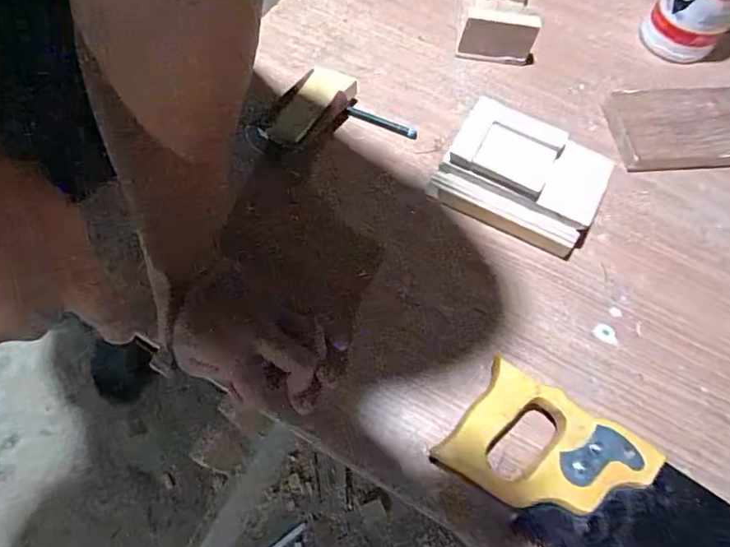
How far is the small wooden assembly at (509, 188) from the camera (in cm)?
49.2
